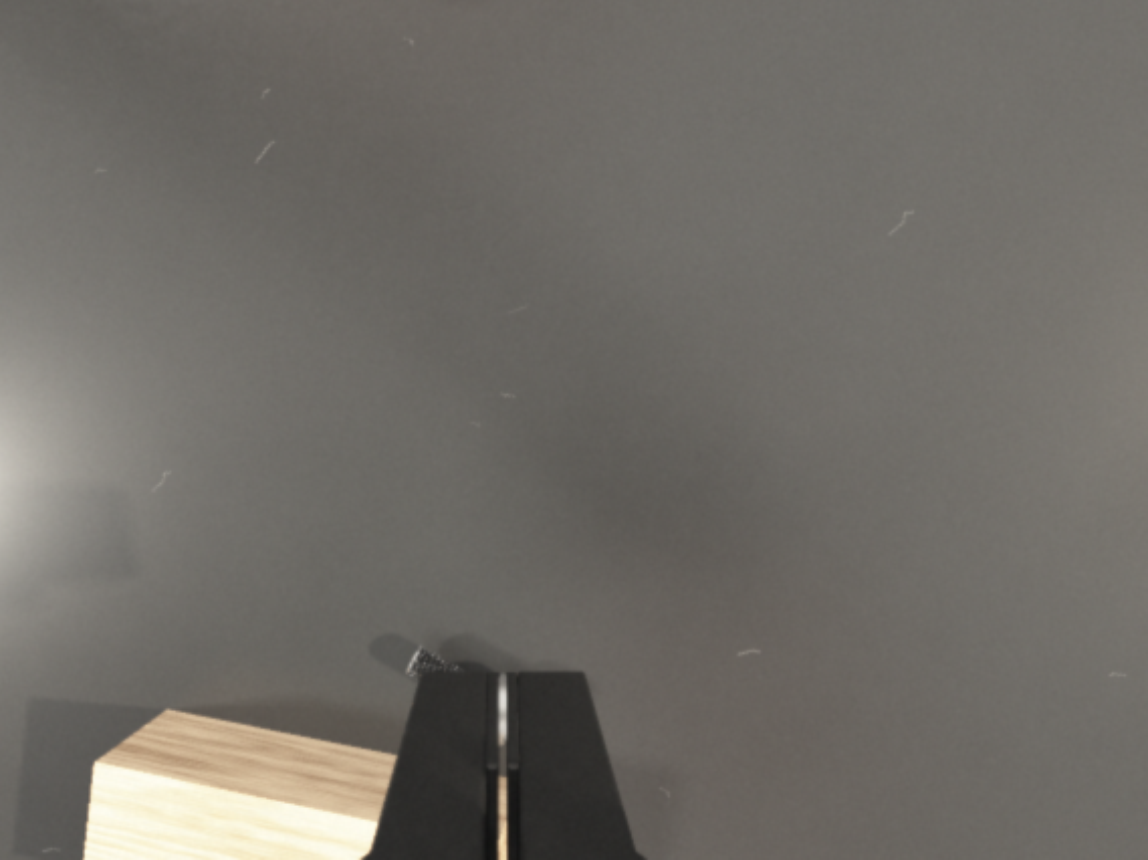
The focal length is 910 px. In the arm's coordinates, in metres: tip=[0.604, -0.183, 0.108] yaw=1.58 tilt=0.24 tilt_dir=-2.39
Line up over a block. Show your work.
Block: pixel (237, 796)
Going straight down, the gripper lands at: (571, 570)
Offset right in the picture ≈ -0.072 m
Offset up in the picture ≈ -0.046 m
Picture right, in the arm's axes = (cos(yaw), sin(yaw)) = (cos(1.58), sin(1.58)) = (-0.009, 1.000)
Picture up, in the arm's axes = (-sin(yaw), cos(yaw)) = (-1.000, -0.009)
Move = offset right × picture right + offset up × picture up = -0.072 × (-0.009, 1.000) + (-0.046) × (-1.000, -0.009) = (0.047, -0.072) m
Target = tip + move = (0.604, -0.183) + (0.047, -0.072) = (0.651, -0.255) m
Length of the move = √(0.047² + (-0.072)²) = 0.086 m
Lined up before moving (within 0.02 m)? 0.086 ≥ 0.02, so no
